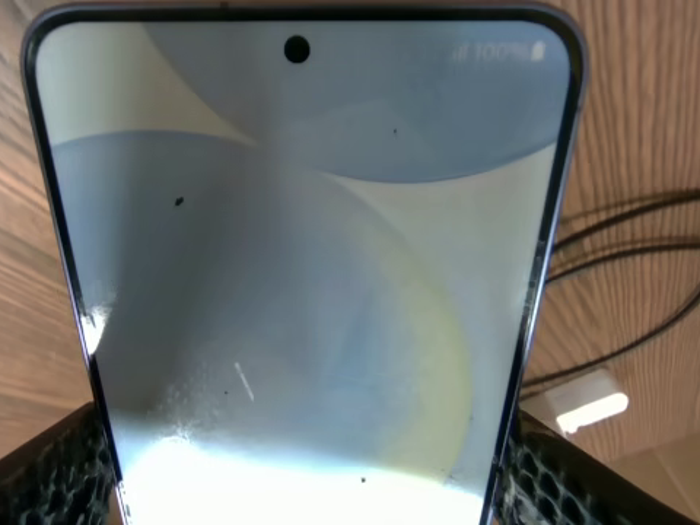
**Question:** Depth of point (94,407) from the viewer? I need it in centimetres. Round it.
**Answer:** 8

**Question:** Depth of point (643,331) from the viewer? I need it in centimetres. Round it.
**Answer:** 37

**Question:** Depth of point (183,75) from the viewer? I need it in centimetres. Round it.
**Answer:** 6

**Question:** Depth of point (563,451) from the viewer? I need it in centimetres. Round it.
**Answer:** 8

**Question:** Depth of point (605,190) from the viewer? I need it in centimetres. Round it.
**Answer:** 23

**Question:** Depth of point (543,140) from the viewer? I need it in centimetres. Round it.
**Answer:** 7

